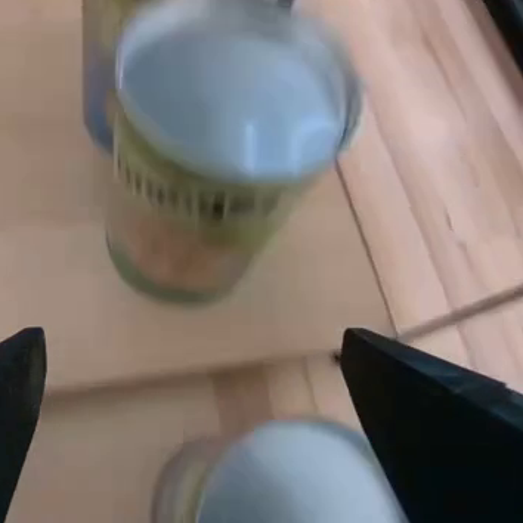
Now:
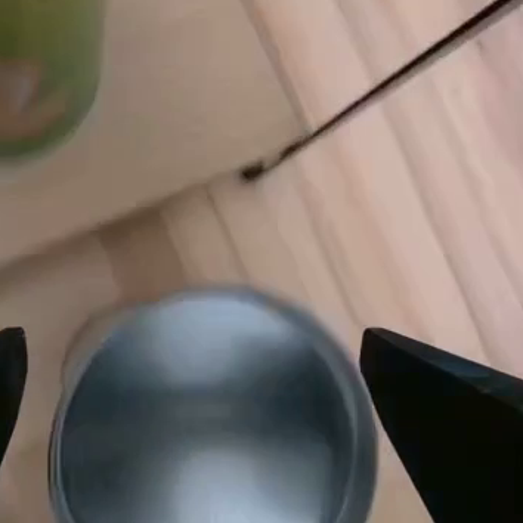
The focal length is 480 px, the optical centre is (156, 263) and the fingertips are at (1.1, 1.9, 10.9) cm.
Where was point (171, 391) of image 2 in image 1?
[266, 493]
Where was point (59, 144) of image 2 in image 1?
[213, 302]
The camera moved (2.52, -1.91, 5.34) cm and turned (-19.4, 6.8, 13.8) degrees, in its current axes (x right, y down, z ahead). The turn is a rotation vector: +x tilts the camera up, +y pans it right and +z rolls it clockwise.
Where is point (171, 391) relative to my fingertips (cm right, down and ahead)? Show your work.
Same point in image 1: (266, 493)
Lens distortion: small
Corrected for the turn = (266, 493) rotated by (19.4, -6.8, -13.8) degrees = (228, 291)
Disparity in y = 291 - 391 = -100 px
Pixels from centre = 291 - 263 = 28 px
Depth = (focal length × move down - pixels from centre × move ahead) / disparity = (480 × (-1.91) - 28 × 5.34) / (-100) = (-916.8 - 149.52) / (-100) = -1066.32 / (-100) = 10.7 cm
Right of the camera = (x - centre x) × depth / focal length = (171 - 156) × 10.7 / 480 = 0.3 cm
Down from the camera = (y - centre y) × depth / focal length = (391 - 263) × 10.7 / 480 = 2.9 cm
Offset = (right, down, depth) - fingertips = (0.3, 2.9, 10.7) - (1.1, 1.9, 10.9) = (-0.8, 1.0, -0.2) cm
Between the fingers? yes
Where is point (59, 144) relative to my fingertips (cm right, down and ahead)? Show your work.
Same point in image 1: (213, 302)
Lens distortion: small
Corrected for the turn = (213, 302) rotated by (19.4, -6.8, -13.8) degrees = (145, 130)
Disparity in x = 145 - 59 = 86 px
Pixels from centre = 145 - 156 = -11 px
Depth = (focal length × move right - pixels from centre × move ahead) / disparity = (480 × 2.52 - (-11) × 5.34) / 86 = (1209.6 - (-58.74)) / 86 = 1268.34 / 86 = 14.7 cm
Right of the camera = (x - centre x) × depth / focal length = (59 - 156) × 14.7 / 480 = -3.0 cm
Down from the camera = (y - centre y) × depth / focal length = (144 - 263) × 14.7 / 480 = -3.6 cm
Offset = (right, down, depth) - fingertips = (-3.0, -3.6, 14.7) - (1.1, 1.9, 10.9) = (-4.1, -5.5, 3.8) cm
Between the fingers? no
